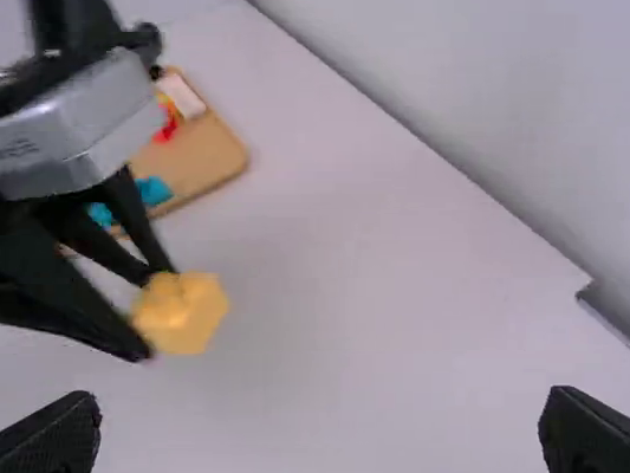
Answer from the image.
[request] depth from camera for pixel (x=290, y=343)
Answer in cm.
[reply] 40.2 cm
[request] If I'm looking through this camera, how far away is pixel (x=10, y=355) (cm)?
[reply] 42.3 cm
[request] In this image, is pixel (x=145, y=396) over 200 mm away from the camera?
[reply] yep
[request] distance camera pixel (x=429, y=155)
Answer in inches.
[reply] 20.9 in
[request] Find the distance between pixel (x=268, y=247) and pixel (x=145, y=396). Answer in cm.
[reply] 17.7 cm
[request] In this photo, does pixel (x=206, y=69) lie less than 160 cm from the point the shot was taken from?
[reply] yep
